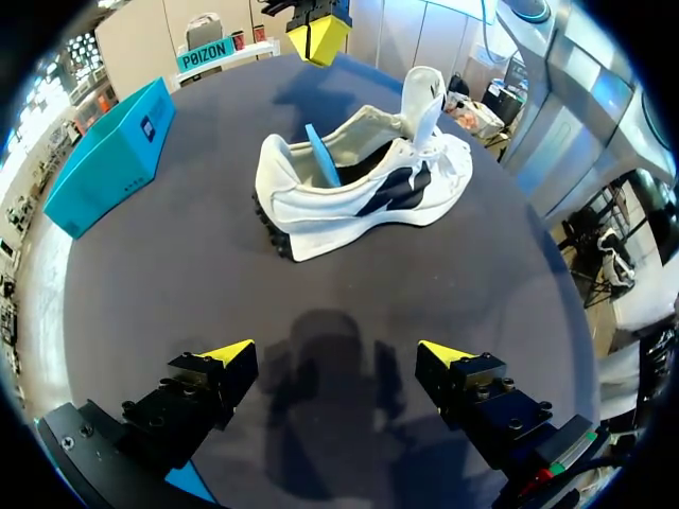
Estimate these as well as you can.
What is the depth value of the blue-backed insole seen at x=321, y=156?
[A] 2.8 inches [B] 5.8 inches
B
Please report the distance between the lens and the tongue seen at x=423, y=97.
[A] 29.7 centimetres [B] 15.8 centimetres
B
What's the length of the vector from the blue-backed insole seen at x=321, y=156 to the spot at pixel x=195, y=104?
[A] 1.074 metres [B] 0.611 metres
B
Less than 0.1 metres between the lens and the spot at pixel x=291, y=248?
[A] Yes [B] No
B
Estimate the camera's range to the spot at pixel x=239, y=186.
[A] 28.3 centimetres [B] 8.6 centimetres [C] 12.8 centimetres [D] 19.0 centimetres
A
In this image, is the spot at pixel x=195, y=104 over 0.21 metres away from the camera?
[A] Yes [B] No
A
